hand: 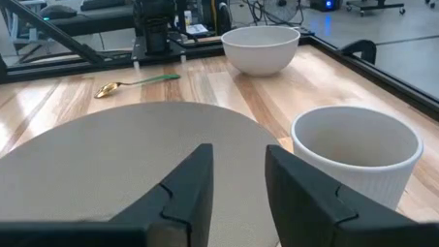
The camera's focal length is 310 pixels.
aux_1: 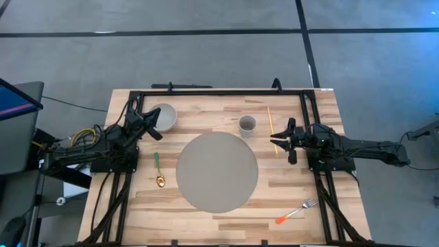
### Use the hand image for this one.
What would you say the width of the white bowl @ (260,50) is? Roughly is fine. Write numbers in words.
one hundred thirty-five millimetres

